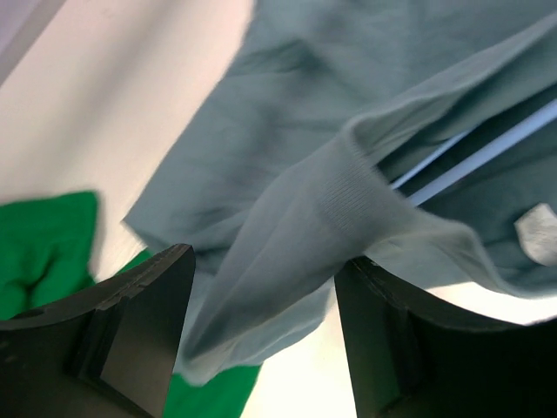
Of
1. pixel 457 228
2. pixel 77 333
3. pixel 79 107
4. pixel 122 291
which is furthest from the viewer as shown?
pixel 79 107

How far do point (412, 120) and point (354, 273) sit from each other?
0.06 m

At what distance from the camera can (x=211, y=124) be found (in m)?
0.32

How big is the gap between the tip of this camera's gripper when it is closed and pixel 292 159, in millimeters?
178

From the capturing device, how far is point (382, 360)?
0.280 ft

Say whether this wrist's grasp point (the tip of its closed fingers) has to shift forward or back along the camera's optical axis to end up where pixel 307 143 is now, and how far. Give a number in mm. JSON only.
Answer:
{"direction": "forward", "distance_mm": 162}

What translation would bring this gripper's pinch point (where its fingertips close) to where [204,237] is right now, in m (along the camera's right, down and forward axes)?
(-0.055, 0.003, 0.147)

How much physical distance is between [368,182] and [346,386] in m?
0.29

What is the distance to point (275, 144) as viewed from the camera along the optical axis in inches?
12.38

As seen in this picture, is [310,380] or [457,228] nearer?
[457,228]

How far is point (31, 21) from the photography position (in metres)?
0.36

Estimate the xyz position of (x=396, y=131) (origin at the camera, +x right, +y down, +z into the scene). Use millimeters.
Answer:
(44, -30, 122)

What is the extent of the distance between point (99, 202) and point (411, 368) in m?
0.34

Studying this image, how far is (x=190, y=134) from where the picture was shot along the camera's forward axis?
1.046 ft

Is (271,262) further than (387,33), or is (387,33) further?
(387,33)

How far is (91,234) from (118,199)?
42 millimetres

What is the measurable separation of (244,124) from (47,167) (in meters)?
0.21

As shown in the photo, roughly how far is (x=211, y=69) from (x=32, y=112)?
0.19m

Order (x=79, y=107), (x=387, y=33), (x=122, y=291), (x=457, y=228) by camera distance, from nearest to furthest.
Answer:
1. (x=122, y=291)
2. (x=457, y=228)
3. (x=387, y=33)
4. (x=79, y=107)

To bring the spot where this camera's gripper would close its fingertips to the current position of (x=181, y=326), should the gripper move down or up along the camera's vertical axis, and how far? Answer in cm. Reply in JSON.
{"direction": "down", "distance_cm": 2.6}

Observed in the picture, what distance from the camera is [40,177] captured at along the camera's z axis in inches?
13.55

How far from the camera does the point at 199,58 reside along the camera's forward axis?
35.2 cm

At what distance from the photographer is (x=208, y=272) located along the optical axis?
0.30m

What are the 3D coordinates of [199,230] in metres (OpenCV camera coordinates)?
(-0.066, 0.014, 0.299)

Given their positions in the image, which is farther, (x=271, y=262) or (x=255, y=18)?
(x=255, y=18)

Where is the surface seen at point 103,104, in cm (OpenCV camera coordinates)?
(-17.8, -11.3, 34.9)

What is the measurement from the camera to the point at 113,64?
35.2cm
